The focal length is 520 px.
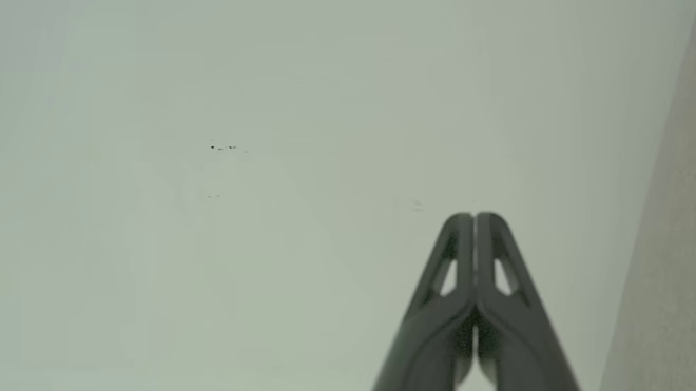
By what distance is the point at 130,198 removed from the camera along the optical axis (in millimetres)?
742

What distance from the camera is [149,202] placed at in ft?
2.426

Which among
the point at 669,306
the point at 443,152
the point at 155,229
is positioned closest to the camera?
the point at 669,306

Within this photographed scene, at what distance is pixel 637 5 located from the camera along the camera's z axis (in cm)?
48.6

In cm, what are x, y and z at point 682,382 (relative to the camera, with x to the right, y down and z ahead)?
(21.4, 12.2, 29.4)

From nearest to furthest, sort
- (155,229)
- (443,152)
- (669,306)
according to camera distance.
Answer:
1. (669,306)
2. (443,152)
3. (155,229)

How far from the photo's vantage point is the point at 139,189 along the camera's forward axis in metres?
0.731

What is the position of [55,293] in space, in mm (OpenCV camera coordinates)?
(-422, 145, 866)

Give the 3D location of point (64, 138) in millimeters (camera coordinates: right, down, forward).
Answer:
(-337, -70, 716)

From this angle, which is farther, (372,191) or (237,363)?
(237,363)

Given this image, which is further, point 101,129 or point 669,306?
point 101,129

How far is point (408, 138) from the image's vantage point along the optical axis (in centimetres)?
61.7

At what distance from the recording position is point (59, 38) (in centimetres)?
64.5

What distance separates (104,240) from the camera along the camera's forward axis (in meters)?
0.793

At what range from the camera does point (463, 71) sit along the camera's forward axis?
0.570m

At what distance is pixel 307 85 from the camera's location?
61.9 centimetres

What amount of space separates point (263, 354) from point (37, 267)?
0.339 metres

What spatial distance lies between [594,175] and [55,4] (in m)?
0.628

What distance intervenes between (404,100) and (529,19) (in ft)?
0.549

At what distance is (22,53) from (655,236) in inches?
27.28

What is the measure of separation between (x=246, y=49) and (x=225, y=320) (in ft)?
1.384

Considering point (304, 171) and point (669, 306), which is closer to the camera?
point (669, 306)

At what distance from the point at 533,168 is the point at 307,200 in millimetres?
287
